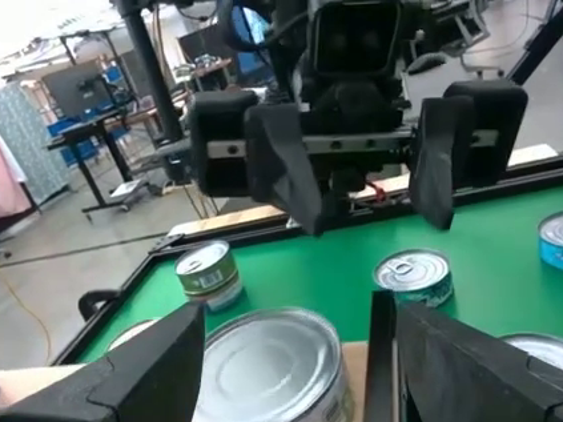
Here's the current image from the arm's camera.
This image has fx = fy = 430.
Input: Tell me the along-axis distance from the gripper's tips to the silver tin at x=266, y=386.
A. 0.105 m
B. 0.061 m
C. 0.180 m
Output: B. 0.061 m
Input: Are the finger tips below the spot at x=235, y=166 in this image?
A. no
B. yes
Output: B. yes
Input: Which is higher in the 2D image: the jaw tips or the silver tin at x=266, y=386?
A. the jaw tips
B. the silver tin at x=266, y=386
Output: A. the jaw tips
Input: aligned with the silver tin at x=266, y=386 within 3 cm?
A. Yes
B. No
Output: B. No
